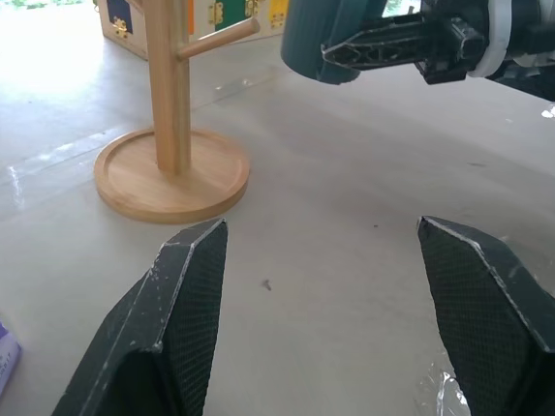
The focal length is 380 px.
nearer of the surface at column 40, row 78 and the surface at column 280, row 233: the surface at column 280, row 233
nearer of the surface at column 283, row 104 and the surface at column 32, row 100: the surface at column 32, row 100
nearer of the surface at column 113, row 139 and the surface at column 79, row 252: the surface at column 79, row 252
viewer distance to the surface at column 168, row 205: 28.2 cm
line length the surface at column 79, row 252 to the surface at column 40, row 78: 27.3 cm
